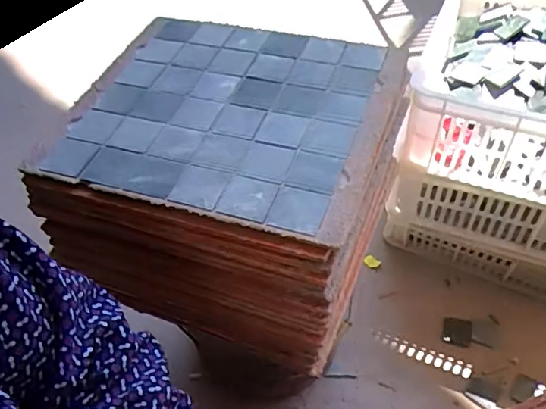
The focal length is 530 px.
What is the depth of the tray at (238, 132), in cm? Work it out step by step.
Edge pixels: (22, 168), (405, 58)
Actual span ≈ 44.0 cm
Span in the image = √((405 - 22)² + (168 - 58)²) = 398 px
Distance = focal length · actual span / span in the image = 530 · 44.0 / 398 = 58.6 cm
